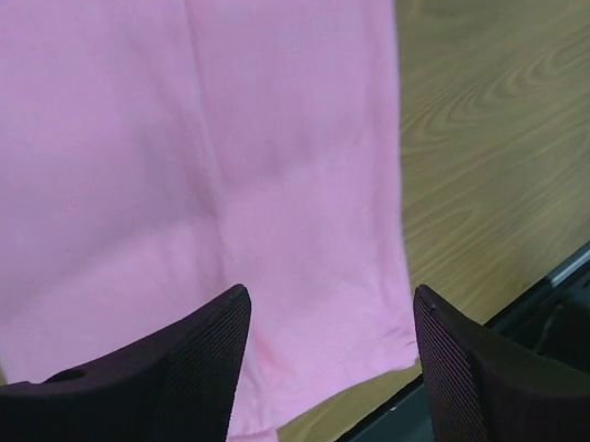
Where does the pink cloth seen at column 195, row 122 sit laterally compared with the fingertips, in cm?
My estimate is 6.1 cm to the left.
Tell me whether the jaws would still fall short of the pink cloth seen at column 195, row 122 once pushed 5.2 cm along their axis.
Yep
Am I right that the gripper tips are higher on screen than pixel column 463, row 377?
Yep.
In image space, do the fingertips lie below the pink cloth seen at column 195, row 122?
Yep.
